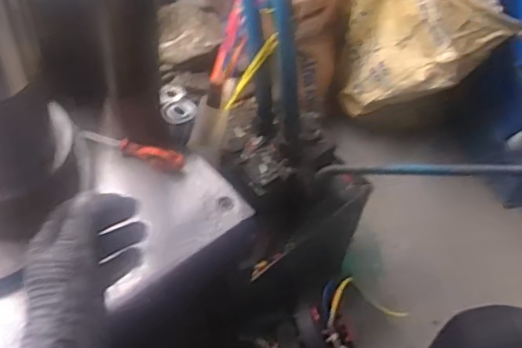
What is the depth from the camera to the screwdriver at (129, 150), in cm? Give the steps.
Edge pixels: (83, 137), (185, 160)
Real span across the view ≈ 12.6 cm
Span in pixels = √((185 − 83)² + (160 − 137)²) = 105 px
Focal length ≈ 580 px
Depth = focal length × real span ÷ span in pixels = 580 × 12.6 ÷ 105 = 69.6 cm
